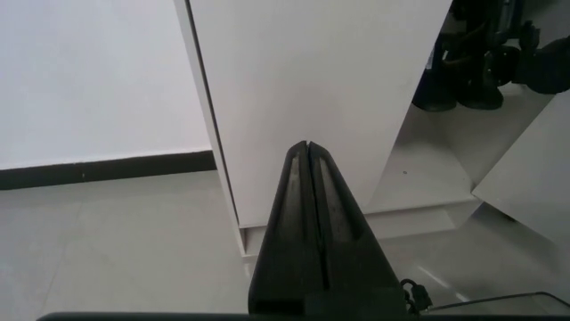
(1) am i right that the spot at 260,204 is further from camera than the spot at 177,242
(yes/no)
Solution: no
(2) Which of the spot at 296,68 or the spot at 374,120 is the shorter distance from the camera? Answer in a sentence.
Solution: Measured from the camera, the closer of the spot at 296,68 and the spot at 374,120 is the spot at 296,68.
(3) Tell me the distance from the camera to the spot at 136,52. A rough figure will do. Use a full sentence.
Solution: The distance from the camera to the spot at 136,52 comes out to 47 centimeters.
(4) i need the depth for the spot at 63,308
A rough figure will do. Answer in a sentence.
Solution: Looking through the camera, the spot at 63,308 is about 50 centimeters away.
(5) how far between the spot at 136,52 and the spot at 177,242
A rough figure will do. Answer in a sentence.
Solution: Between the spot at 136,52 and the spot at 177,242, the distance is 35 centimeters.
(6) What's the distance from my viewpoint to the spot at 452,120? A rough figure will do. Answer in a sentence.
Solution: In this image, the depth of the spot at 452,120 is roughly 56 centimeters.
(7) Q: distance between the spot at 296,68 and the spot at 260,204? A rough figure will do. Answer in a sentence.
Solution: The real-world distance between the spot at 296,68 and the spot at 260,204 is approximately 21 centimeters.
